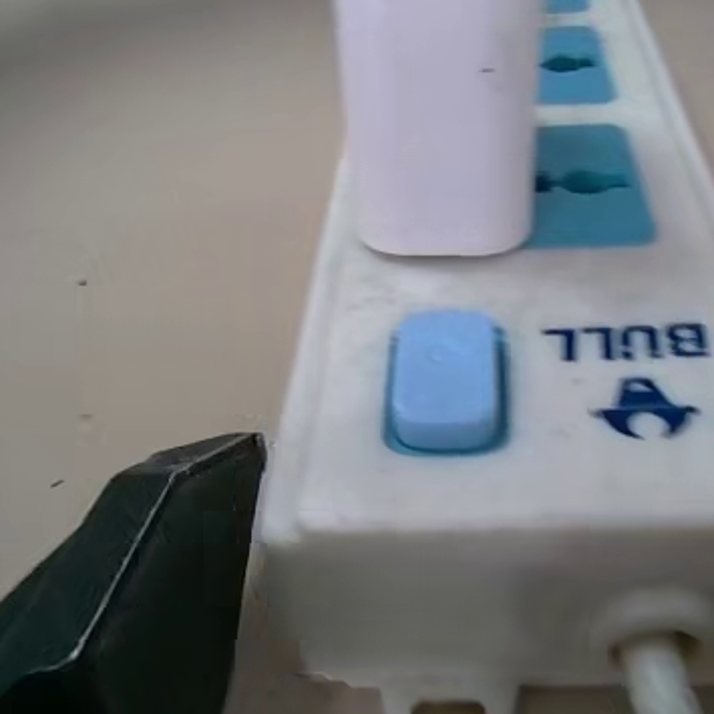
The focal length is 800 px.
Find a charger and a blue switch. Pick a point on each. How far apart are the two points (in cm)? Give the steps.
Charger: at (431, 81), depth ≈ 8.9 cm
Blue switch: at (443, 385), depth ≈ 8.3 cm
Gap in the image plane ≈ 3.4 cm
Depth gap = 8.9 - 8.3 = 0.6 cm
Straight-line distance = √(gap in the image plane² + depth gap²) = √(3.4² + 0.6²) = 3.5 cm
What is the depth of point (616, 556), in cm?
7.4
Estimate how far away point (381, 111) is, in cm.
9.3
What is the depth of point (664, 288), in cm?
9.7
